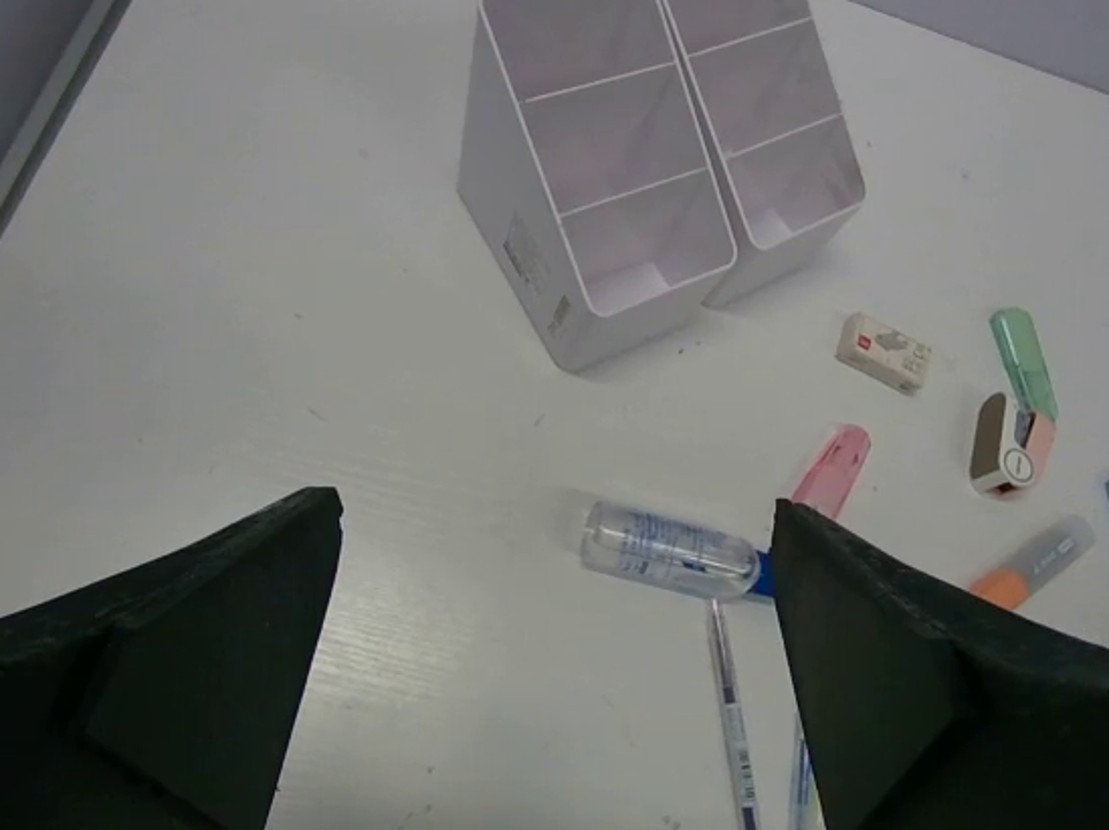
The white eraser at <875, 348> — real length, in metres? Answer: It's 0.06 m long.
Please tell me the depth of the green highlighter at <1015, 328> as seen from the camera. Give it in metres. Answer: 0.53 m.
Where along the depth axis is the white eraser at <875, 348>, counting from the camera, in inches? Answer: Approximately 19 in.
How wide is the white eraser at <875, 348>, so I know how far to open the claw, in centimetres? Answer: The white eraser at <875, 348>: about 3 cm.
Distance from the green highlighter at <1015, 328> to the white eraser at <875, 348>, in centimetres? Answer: Roughly 12 cm.
